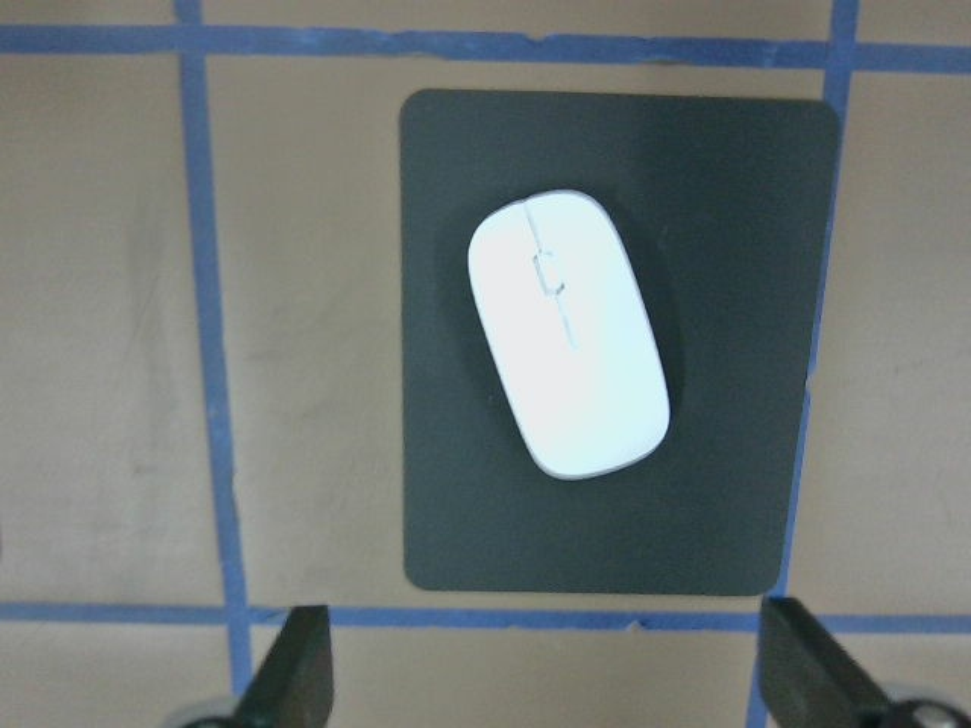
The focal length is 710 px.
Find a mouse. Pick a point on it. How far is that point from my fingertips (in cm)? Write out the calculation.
Where the fingertips would meet: pixel (540, 618), depth: about 16.0 cm
Mouse: pixel (562, 310), depth: about 25.5 cm
Ahead = object depth - fingertip depth = 25.5 - 16.0 = 9.5 cm
Right of the fingertips: about 1.5 cm
Down from the fingertips: about -7.7 cm
Total distance = sqrt(ahead^2 + right^2 + down^2) = sqrt(9.5^2 + 1.5^2 + (-7.7)^2) = 12.3 cm
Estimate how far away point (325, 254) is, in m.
0.273
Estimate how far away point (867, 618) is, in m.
0.316
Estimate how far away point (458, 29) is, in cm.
25.4
